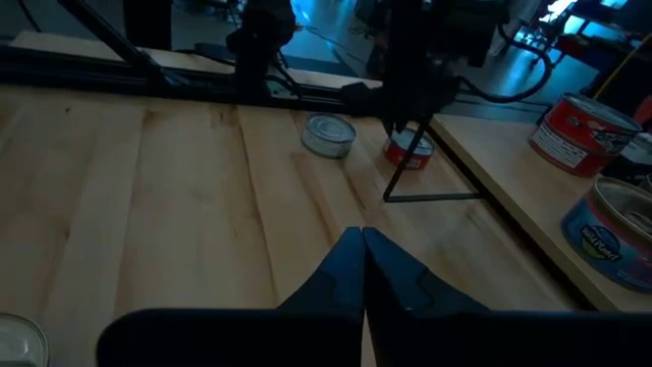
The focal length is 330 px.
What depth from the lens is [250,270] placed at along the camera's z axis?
1.095 feet

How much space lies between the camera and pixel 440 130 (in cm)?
38.4

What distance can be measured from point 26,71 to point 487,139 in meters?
0.615

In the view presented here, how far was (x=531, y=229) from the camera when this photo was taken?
11.06 inches

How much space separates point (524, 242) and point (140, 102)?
60.9cm

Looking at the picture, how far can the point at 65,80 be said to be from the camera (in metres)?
0.470

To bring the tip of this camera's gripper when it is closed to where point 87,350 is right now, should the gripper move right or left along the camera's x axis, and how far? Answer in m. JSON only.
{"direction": "left", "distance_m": 0.190}

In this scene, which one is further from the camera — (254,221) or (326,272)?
(254,221)

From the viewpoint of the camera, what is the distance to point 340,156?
534 millimetres

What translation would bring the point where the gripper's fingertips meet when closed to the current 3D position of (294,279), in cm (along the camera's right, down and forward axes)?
(-4.5, 7.8, 23.2)

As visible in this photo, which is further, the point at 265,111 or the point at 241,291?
the point at 265,111

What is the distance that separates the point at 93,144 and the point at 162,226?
164 mm

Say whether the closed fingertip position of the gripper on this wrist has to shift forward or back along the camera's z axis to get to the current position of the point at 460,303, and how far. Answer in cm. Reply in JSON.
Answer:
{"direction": "back", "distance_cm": 5.0}

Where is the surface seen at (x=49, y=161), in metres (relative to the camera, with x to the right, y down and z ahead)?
(-0.313, -0.027, 0.367)

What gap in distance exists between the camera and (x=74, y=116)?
0.434 metres

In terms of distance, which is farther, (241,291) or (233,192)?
(233,192)

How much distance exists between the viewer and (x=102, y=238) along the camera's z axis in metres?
0.316

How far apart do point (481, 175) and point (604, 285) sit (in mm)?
133

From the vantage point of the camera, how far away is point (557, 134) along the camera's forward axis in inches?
14.57

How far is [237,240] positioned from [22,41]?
1.689 feet

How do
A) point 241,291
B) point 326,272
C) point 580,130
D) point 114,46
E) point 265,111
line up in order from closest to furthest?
1. point 326,272
2. point 241,291
3. point 580,130
4. point 114,46
5. point 265,111

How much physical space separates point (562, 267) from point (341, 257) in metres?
0.256

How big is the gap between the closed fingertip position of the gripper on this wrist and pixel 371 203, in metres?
0.364

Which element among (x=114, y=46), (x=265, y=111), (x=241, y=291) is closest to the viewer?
(x=241, y=291)

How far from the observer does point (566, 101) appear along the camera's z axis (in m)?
0.366

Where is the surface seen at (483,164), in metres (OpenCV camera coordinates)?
(0.156, -0.021, 0.333)

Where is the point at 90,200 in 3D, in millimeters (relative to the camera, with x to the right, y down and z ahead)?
(-250, 15, 344)
